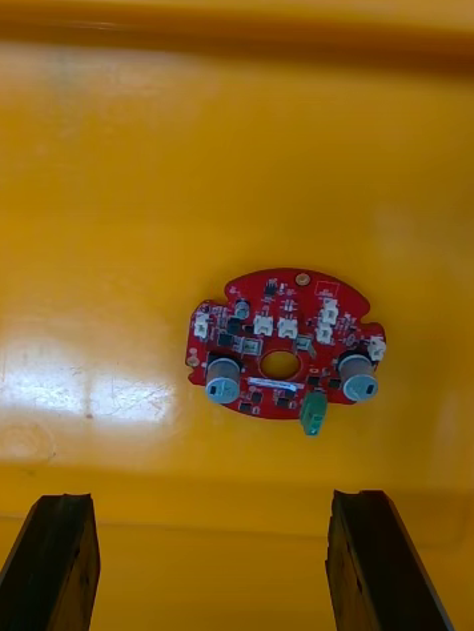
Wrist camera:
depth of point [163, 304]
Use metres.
roughly 0.249 metres
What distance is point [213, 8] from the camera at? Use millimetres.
roughly 139 millimetres
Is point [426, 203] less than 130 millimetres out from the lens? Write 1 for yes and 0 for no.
0
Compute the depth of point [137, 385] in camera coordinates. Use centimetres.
roughly 26.9 centimetres
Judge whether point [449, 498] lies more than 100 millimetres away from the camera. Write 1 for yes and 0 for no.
1
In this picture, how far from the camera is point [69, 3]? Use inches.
roughly 5.5 inches
